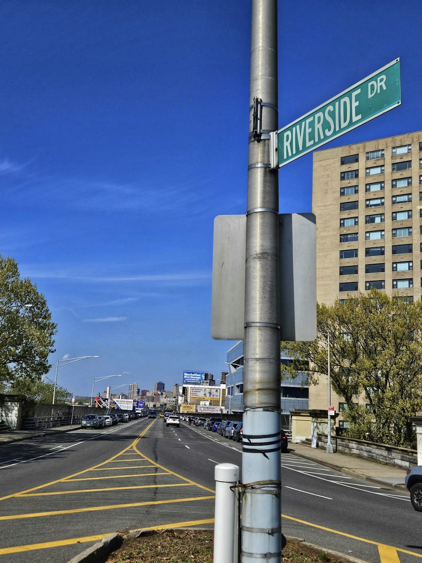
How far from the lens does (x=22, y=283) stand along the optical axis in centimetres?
3938

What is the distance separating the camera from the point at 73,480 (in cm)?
1566

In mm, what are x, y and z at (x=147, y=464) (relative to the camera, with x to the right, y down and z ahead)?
(-2633, 7585, 21156)

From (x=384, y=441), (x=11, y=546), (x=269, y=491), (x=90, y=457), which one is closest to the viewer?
(x=269, y=491)

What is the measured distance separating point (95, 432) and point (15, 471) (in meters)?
31.6

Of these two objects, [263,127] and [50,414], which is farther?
[50,414]

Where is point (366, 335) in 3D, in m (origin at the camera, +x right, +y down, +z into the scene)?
(10.93, 3.81, 35.88)

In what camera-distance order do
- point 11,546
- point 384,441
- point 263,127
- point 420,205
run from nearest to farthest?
point 263,127 → point 11,546 → point 384,441 → point 420,205

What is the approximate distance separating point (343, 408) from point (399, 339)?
21.0 feet

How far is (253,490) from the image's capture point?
3305mm

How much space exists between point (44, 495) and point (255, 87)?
12.1 metres

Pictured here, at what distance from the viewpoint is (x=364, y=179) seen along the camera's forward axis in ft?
255

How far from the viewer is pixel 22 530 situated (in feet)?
29.9

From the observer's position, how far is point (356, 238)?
77.2 m

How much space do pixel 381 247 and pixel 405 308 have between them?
4131cm

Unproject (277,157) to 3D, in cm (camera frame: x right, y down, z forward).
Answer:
(51, -94, 386)

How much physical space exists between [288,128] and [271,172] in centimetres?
34

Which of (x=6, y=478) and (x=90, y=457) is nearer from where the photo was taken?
(x=6, y=478)

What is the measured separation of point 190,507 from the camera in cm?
1164

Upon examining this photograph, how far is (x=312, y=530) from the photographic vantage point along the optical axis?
391 inches

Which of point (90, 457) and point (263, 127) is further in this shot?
point (90, 457)

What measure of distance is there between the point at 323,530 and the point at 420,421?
15745 millimetres

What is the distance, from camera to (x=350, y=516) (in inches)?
478
